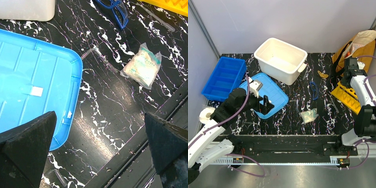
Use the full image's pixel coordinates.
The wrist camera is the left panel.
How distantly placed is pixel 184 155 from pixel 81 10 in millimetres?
457

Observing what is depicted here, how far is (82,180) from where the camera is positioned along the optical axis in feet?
1.080

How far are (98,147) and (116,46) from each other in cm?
27.4

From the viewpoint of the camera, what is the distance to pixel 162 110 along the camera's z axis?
1.384ft

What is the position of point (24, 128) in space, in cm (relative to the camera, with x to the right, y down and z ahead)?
(-4.4, 2.2, 9.9)

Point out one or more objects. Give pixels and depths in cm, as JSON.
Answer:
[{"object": "blue lid", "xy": [14, 86], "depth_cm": 33.7}, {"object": "pale greenish-white wad", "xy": [143, 68], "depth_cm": 40.0}]

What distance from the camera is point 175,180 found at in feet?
0.277

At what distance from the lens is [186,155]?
0.240ft

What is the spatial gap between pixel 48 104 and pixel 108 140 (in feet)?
0.534

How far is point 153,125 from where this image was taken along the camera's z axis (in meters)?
0.121

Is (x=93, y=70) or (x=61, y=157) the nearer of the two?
(x=61, y=157)

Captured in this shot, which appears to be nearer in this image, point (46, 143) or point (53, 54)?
point (46, 143)

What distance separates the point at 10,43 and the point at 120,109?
0.307 m

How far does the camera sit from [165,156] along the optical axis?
0.098 m

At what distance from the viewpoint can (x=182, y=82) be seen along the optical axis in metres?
0.457

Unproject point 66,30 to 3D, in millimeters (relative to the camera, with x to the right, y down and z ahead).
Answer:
(-73, -168, 408)

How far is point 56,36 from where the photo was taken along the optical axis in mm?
398
